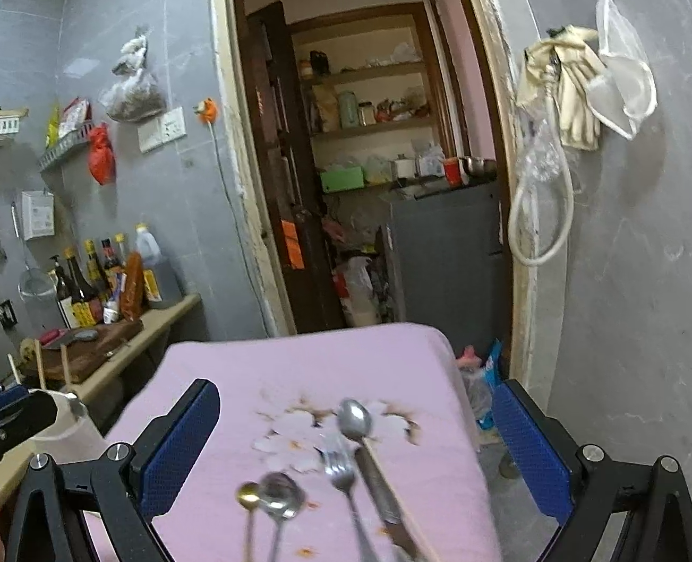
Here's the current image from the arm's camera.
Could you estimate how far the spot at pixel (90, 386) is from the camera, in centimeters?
Around 47.1cm.
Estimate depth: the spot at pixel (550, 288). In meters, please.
Close to 0.780m.
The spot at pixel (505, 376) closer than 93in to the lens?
yes
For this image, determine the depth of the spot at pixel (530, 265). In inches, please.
27.3in or so.
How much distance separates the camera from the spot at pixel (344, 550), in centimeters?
It's about 19.1cm away.
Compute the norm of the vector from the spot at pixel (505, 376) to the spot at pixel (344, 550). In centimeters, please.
Approximately 99.9cm.
